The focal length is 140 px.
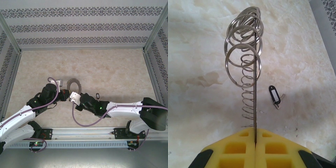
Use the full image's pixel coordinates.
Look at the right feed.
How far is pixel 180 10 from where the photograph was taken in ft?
0.844

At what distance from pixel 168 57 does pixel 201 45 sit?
0.065 m

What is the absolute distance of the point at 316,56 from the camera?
552mm

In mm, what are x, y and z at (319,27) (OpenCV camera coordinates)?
(361, -303, 723)

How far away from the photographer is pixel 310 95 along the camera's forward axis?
44.2 cm

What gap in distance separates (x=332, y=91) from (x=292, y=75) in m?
0.246

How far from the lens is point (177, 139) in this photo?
19.6 cm

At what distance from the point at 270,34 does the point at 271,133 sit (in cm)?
37.2

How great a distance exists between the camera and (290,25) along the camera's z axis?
499 mm

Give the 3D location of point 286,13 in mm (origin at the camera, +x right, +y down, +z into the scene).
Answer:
(127, -263, 507)

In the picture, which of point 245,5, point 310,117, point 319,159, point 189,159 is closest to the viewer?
point 319,159

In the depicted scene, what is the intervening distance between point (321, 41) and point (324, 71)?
0.171m

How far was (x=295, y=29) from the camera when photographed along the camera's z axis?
512mm

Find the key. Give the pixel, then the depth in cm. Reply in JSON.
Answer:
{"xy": [274, 96], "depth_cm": 33.4}

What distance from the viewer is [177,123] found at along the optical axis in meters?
0.202

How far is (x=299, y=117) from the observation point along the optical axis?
1.225 ft

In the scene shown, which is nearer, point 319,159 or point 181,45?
point 319,159
